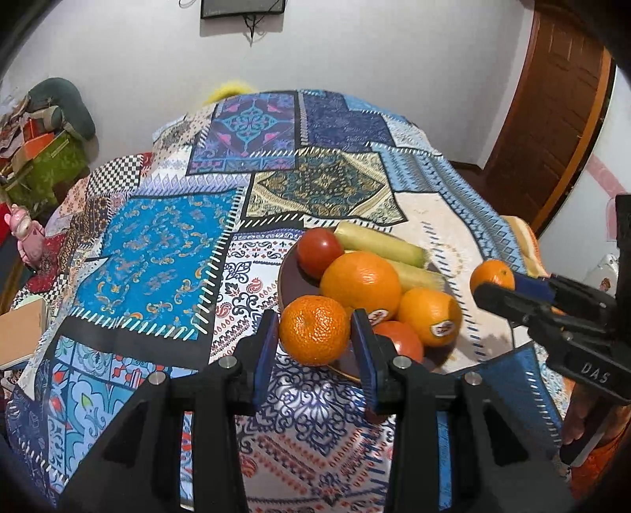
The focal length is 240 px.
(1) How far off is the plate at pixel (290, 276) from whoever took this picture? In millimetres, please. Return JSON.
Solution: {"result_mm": 224}
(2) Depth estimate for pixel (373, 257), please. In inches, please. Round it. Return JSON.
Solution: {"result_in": 7}
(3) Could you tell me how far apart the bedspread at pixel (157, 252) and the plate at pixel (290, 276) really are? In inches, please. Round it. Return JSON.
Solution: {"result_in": 7}
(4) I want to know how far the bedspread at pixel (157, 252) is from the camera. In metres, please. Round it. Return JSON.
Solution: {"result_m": 0.25}
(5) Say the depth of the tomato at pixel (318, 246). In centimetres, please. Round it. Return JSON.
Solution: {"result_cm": 22}
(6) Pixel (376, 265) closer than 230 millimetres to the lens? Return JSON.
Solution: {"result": true}
